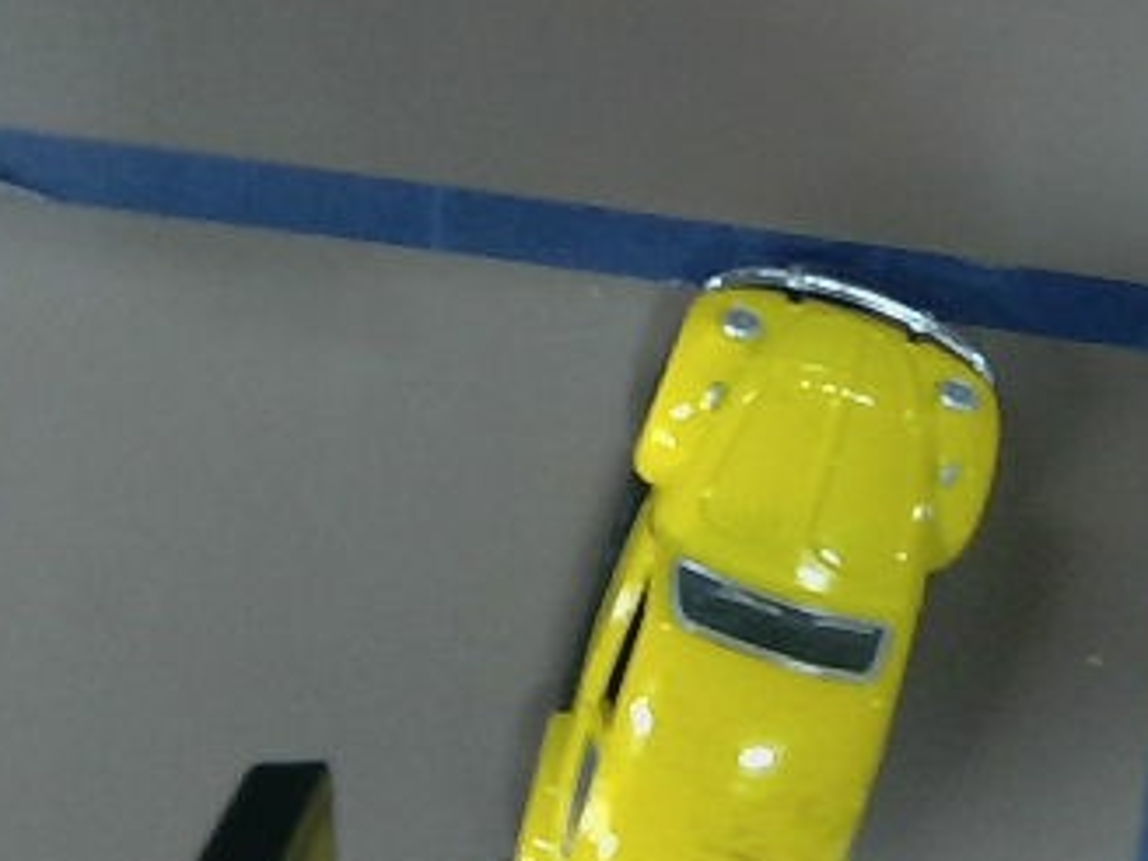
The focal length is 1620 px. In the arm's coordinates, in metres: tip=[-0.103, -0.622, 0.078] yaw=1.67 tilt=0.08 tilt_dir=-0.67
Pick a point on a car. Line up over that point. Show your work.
Car: pixel (817, 442)
Where the gripper would land: (809, 626)
Offset right in the picture ≈ 0.001 m
Offset up in the picture ≈ 0.022 m
Picture right, in the arm's axes = (cos(yaw), sin(yaw)) = (cos(1.67), sin(1.67)) = (-0.099, 0.995)
Picture up, in the arm's axes = (-sin(yaw), cos(yaw)) = (-0.995, -0.099)
Move = offset right * picture right + offset up * picture up = 0.001 * (-0.099, 0.995) + 0.022 * (-0.995, -0.099) = (-0.022, -0.001) m
New position = tip + move = (-0.103, -0.622) + (-0.022, -0.001) = (-0.125, -0.623) m
Distance to move = sqrt((-0.022)^2 + (-0.001)^2) = 0.022 m
Lined up before the move (within 0.02 m)? 0.022 >= 0.02, so no
